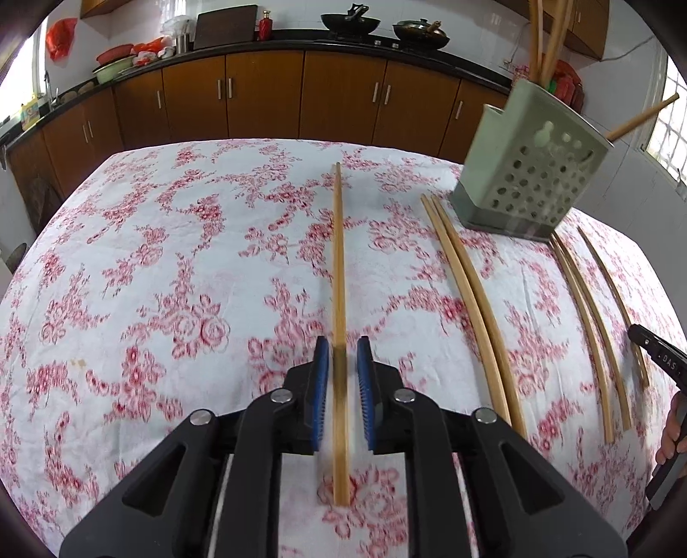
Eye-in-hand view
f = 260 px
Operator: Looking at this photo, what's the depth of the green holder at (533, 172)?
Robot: 16.3 cm
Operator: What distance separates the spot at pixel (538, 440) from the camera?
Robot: 10.0 cm
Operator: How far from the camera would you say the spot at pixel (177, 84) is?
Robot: 85.0 cm
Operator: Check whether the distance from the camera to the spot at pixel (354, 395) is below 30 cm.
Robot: yes
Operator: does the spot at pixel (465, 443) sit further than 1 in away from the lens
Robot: yes
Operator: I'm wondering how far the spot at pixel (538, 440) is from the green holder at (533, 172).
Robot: 19.7 cm
